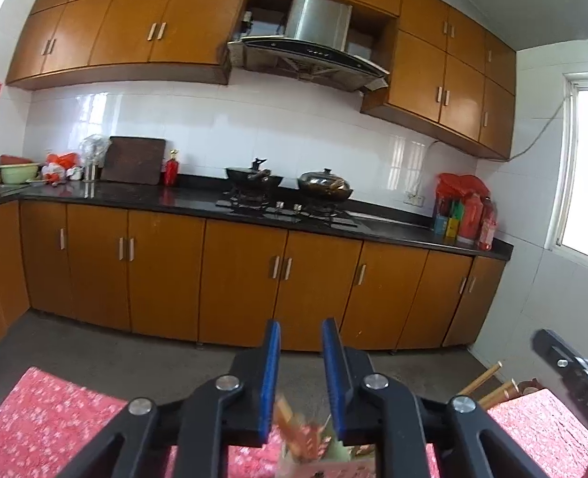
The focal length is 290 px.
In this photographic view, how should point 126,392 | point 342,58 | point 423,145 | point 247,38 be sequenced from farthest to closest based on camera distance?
point 423,145 > point 342,58 > point 247,38 > point 126,392

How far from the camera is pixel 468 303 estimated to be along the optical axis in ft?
5.326

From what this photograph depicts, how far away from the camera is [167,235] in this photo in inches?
48.19

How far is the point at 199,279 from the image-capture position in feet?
4.291

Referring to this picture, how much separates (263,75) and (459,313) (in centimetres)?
199.6

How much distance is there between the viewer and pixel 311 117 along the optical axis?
174.1 centimetres

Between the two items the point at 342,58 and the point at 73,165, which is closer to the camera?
the point at 342,58

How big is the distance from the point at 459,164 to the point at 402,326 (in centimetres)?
137.8

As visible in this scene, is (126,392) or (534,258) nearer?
(126,392)

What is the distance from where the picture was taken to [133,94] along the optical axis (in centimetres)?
150.9

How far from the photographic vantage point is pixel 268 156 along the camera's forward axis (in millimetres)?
1761

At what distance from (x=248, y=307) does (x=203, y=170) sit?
902 mm

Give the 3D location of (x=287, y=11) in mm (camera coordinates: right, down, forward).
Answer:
(-54, -1518, 1473)

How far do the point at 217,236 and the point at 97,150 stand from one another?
1.077 meters

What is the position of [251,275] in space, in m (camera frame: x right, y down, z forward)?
(-0.199, 0.172, 1.345)

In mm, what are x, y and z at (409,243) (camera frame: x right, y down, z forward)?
(606, 18, 1434)

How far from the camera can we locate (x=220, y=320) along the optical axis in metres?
1.386

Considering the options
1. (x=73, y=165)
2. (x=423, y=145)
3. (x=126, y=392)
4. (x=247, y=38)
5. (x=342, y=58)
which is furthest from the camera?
(x=423, y=145)

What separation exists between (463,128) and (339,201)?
0.990m

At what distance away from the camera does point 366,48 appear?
165.8cm

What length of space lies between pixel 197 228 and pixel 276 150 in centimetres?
79.4

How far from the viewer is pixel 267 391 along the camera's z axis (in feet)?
0.231

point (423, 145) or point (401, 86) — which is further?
point (423, 145)
